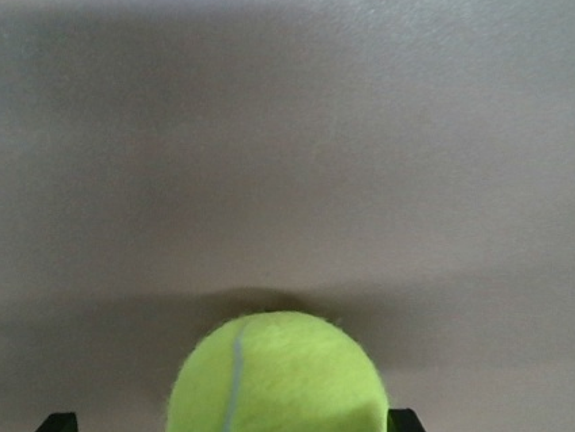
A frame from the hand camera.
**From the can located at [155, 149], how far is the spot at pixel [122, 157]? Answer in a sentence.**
No can in view, so I can't say.

